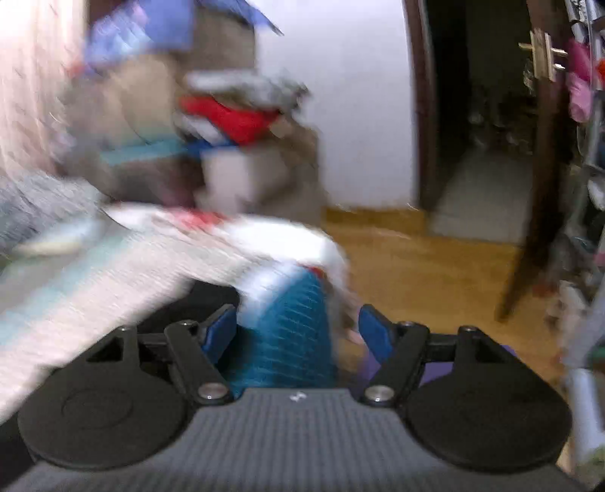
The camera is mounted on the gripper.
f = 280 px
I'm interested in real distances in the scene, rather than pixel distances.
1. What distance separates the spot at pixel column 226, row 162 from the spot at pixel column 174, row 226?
approximately 10.0 in
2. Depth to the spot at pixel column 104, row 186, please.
approximately 31.7 in
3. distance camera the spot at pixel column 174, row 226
approximately 17.2 in
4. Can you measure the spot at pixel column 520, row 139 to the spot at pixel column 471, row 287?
approximately 42.6 in
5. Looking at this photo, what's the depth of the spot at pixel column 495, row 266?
approximately 45.9 in
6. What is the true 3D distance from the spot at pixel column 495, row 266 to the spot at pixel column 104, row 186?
approximately 68.6 in
